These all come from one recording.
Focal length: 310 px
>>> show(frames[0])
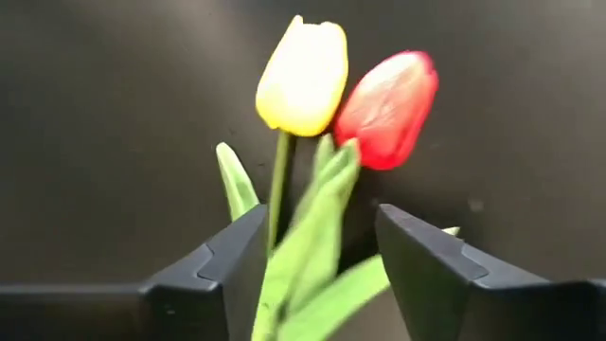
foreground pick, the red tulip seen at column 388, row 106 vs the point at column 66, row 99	The red tulip seen at column 388, row 106
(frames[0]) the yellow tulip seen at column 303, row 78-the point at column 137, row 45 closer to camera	The yellow tulip seen at column 303, row 78
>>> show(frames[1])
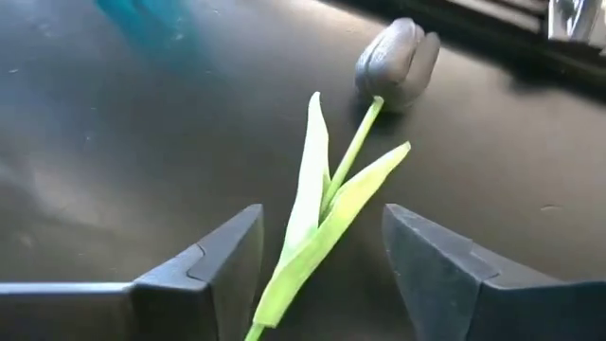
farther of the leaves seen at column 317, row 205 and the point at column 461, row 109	The point at column 461, row 109
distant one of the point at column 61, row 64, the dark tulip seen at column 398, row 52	The point at column 61, row 64
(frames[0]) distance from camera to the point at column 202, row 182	14.9 centimetres
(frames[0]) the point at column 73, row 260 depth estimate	15.9 centimetres
